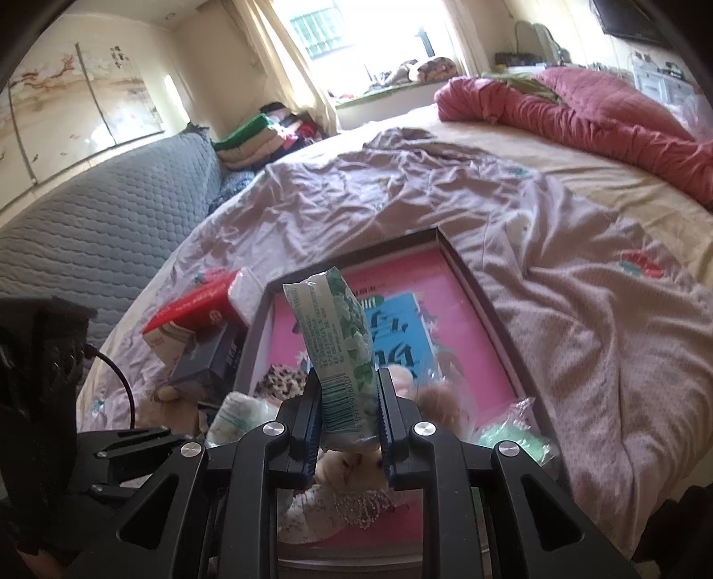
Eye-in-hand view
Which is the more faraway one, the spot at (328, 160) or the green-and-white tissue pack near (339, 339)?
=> The spot at (328, 160)
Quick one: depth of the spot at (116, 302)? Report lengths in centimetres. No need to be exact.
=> About 64 cm
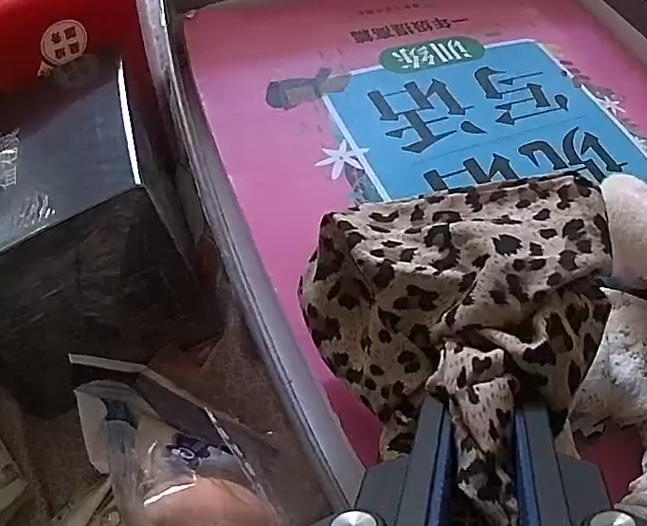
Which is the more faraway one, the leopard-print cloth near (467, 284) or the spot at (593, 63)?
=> The spot at (593, 63)
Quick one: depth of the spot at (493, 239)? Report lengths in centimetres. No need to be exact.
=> About 12 cm
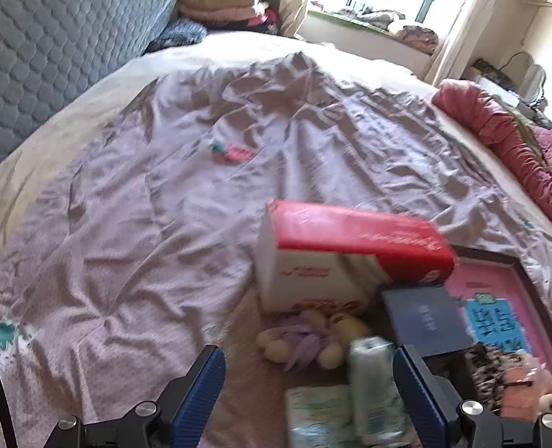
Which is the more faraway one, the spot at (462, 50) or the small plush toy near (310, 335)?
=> The spot at (462, 50)
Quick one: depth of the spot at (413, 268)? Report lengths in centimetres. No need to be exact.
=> About 23 cm
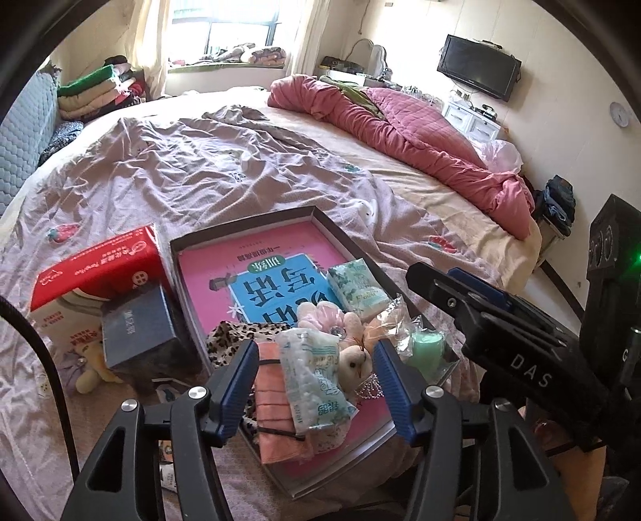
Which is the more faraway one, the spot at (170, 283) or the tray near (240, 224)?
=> The tray near (240, 224)
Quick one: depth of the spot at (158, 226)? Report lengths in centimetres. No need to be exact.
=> About 32 cm
